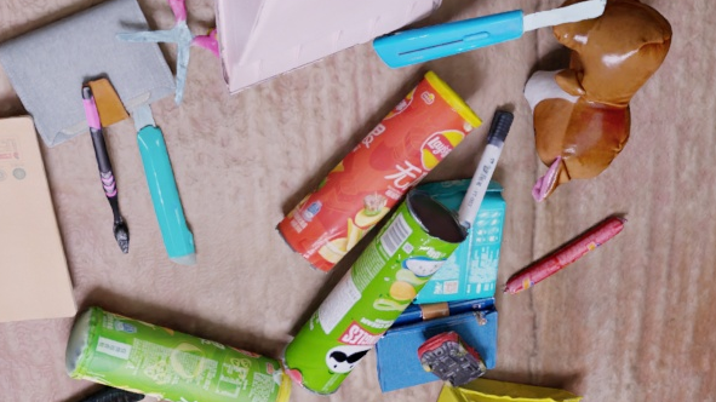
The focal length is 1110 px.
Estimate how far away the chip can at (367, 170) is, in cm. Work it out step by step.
Edge pixels: (298, 254), (458, 94)
Actual span across the view ≈ 21.8 cm
Span in the image = sqrt((458 - 298)^2 + (254 - 94)^2) = 226 px
Depth = focal length * actual span / span in the image = 1110 * 21.8 / 226 = 107.1 cm
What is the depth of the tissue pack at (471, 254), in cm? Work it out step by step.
Edge pixels: (460, 179), (460, 301)
Actual span across the view ≈ 12.5 cm
Span in the image = 301 - 179 = 122 px
Depth = focal length * actual span / span in the image = 1110 * 12.5 / 122 = 113.7 cm
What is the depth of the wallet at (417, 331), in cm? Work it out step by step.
Edge pixels: (375, 355), (497, 328)
Actual span across the view ≈ 13.4 cm
Span in the image = sqrt((497 - 375)^2 + (355 - 328)^2) = 125 px
Depth = focal length * actual span / span in the image = 1110 * 13.4 / 125 = 119.0 cm
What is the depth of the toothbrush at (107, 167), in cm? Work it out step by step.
Edge pixels: (85, 82), (125, 252)
Actual span across the view ≈ 16.0 cm
Span in the image = sqrt((125 - 85)^2 + (252 - 82)^2) = 175 px
Depth = focal length * actual span / span in the image = 1110 * 16.0 / 175 = 101.5 cm
